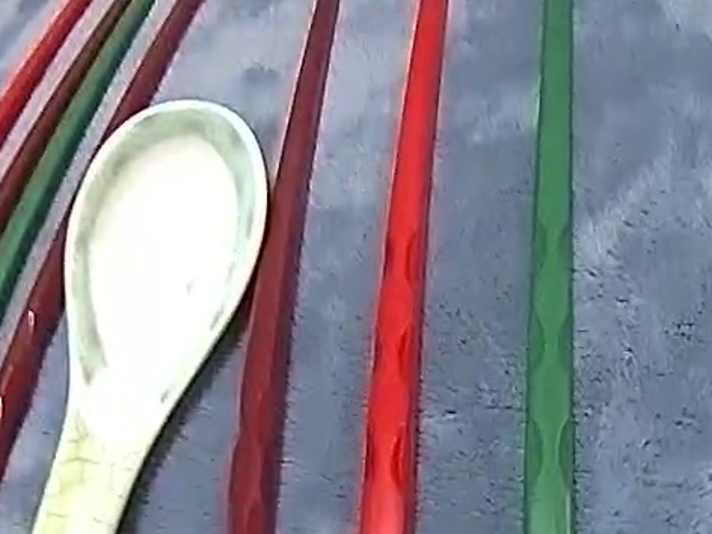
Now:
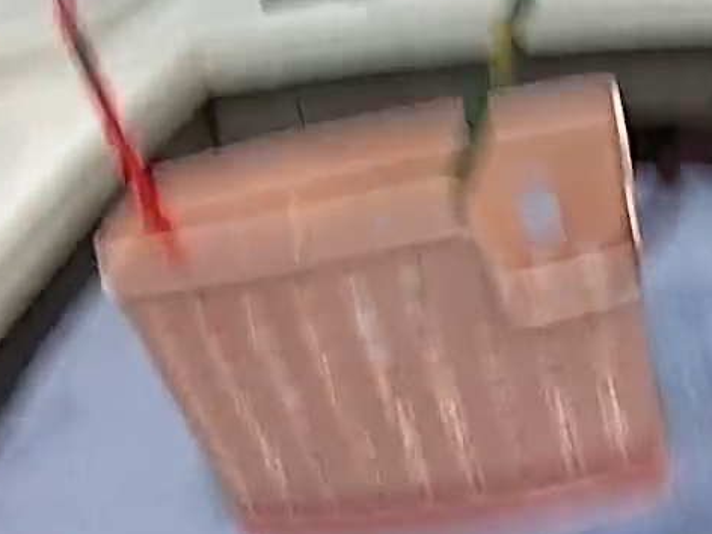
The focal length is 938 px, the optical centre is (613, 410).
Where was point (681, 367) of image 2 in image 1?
out of view
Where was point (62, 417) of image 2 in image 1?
out of view
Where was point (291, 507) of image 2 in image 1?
out of view
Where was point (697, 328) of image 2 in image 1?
out of view
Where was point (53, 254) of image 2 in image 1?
out of view
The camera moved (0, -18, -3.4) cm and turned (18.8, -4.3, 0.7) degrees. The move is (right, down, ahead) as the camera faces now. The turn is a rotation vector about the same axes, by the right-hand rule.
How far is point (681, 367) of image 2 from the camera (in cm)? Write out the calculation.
Match in image 1: out of view, so can't triangulate
Depth by eye ≈ 42.7 cm
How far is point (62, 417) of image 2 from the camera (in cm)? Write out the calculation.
Match in image 1: out of view, so can't triangulate
Depth by eye ≈ 46.1 cm
